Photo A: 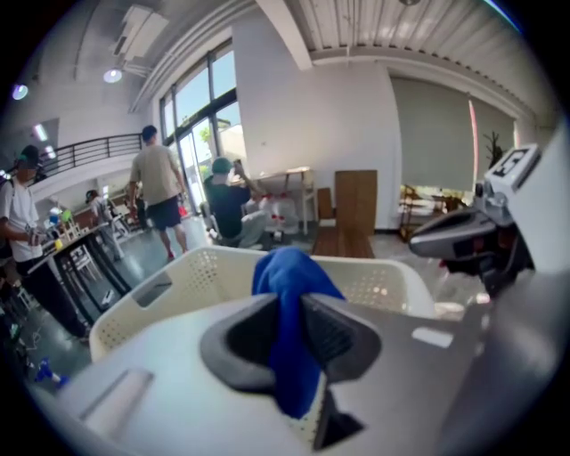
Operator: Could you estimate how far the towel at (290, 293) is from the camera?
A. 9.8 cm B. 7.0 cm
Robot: A
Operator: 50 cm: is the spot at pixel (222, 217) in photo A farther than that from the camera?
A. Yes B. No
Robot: A
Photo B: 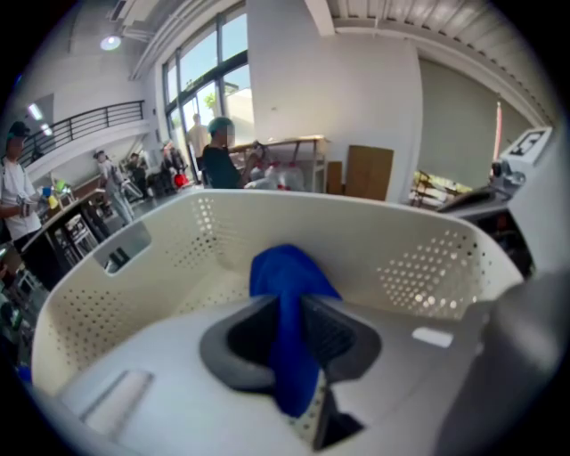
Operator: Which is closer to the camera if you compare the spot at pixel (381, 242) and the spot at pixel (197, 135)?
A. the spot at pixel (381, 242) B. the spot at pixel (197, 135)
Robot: A
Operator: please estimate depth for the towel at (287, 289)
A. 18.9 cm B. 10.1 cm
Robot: B
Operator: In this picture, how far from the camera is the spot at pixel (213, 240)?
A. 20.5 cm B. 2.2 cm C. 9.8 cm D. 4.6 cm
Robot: A
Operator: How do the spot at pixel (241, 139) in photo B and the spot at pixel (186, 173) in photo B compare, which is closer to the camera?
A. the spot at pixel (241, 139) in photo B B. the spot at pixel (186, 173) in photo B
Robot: A
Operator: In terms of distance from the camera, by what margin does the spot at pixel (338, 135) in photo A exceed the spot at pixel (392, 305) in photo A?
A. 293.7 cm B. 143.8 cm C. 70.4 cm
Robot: B
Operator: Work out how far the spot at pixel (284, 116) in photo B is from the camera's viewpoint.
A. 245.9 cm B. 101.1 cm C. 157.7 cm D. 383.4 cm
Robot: C
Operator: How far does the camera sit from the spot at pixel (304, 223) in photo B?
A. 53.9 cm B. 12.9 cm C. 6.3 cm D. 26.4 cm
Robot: B
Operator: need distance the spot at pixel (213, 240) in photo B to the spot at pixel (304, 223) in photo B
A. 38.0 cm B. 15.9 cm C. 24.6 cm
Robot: B
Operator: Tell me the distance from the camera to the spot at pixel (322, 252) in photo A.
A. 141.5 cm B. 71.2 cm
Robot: A
